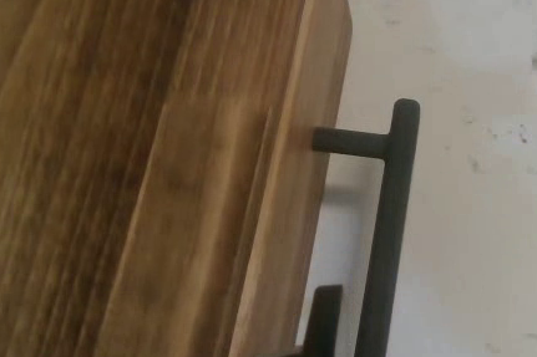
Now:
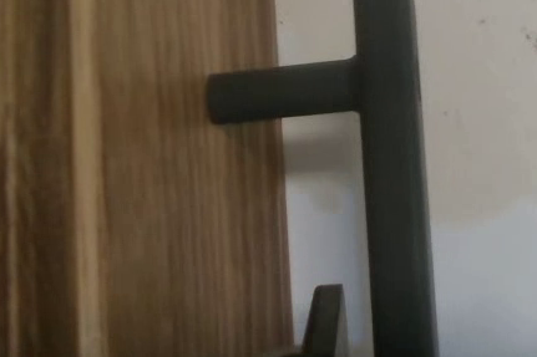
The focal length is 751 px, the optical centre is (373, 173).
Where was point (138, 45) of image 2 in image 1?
[303, 100]
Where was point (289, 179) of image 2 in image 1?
[324, 207]
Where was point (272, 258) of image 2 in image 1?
[309, 240]
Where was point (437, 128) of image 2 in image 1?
[412, 196]
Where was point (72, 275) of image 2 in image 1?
[270, 173]
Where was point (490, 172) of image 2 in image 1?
[435, 224]
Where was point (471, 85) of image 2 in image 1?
[435, 178]
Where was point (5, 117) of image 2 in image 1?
[265, 106]
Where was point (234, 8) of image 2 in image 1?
[326, 106]
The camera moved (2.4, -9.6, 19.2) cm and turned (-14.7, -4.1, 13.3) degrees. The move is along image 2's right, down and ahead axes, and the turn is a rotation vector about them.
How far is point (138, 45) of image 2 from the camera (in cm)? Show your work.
In image 1: (303, 100)
Lens distortion: small
Without the rotation = (303, 100) rotated by (14.7, 4.1, -13.3) degrees = (315, -88)
Parallax in x = 315 - 138 = 177 px
Pixels from centre = 315 - 373 = -58 px
Depth = (focal length * move right - pixels from centre * move ahead) / parallax = (751 * 2.4 - (-58) * 19.2) / 177 = (1802.4 - (-1113.6)) / 177 = 2916 / 177 = 16.5 cm
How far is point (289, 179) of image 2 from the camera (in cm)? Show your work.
In image 1: (324, 207)
Lens distortion: small
Without the rotation = (324, 207) rotated by (14.7, 4.1, -13.3) degrees = (364, 18)
Parallax in y = 18 - 179 = -161 px
Pixels from centre = 18 - 173 = -155 px
Depth = (focal length * move down - pixels from centre * move ahead) / parallax = (751 * (-9.6) - (-155) * 19.2) / (-161) = (-7209.6 - (-2976)) / (-161) = -4233.6 / (-161) = 26.3 cm
